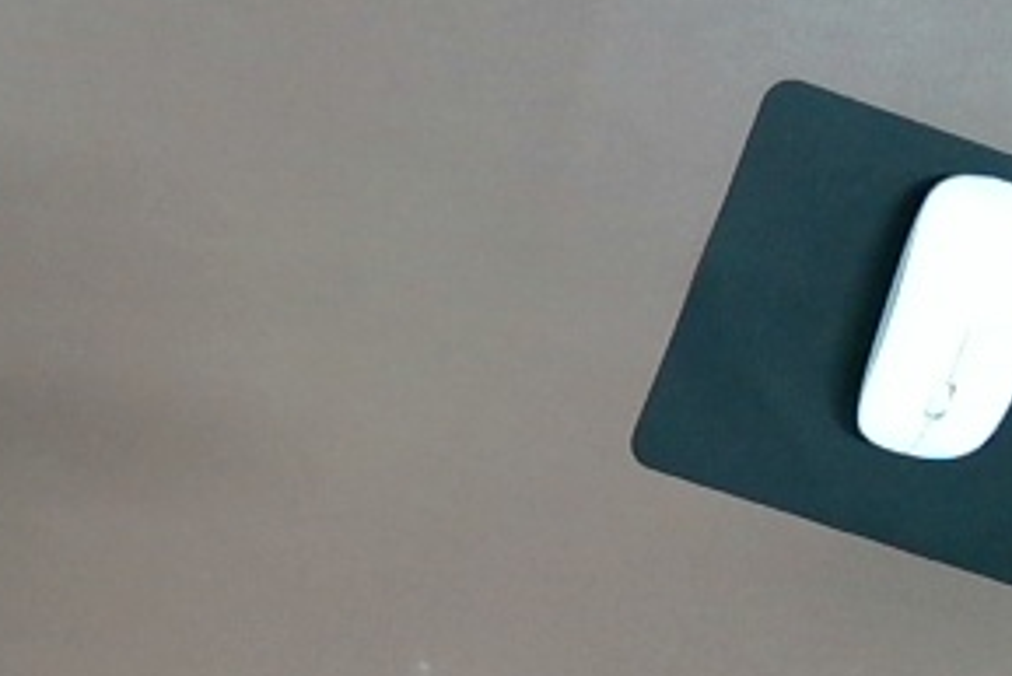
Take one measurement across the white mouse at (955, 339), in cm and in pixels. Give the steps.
True span ≈ 11.0 cm
Opposite edges: (917, 456), (1007, 183)
Span in the image = √((1007 - 917)² + (456 - 183)²) = 287 px
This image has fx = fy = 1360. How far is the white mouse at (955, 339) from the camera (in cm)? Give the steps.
Depth = focal length · true span / span in the image = 1360 · 11.0 / 287 = 52.1 cm
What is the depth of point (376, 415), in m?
0.544
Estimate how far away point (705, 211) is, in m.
0.527
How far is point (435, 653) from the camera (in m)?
0.566
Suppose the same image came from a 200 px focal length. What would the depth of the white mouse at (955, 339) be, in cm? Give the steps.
Depth = focal length · true span / span in the image = 200 · 11.0 / 287 = 7.7 cm
